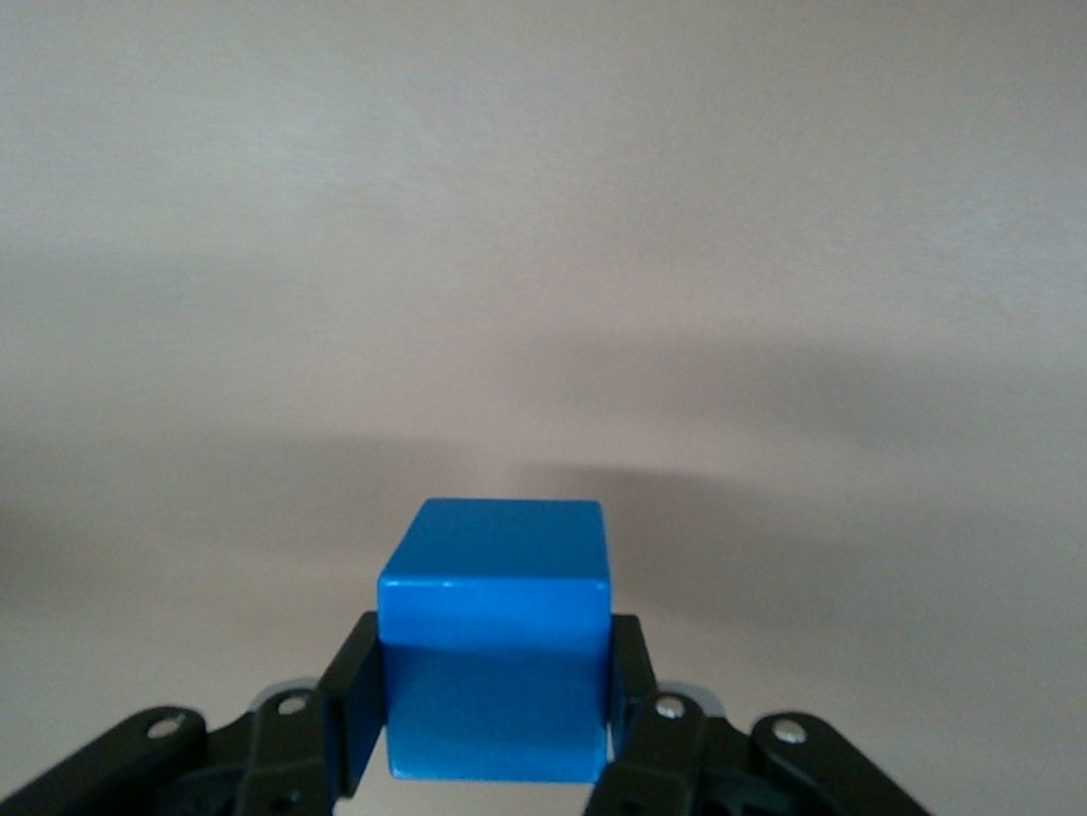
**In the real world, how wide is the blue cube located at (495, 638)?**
4.7 cm

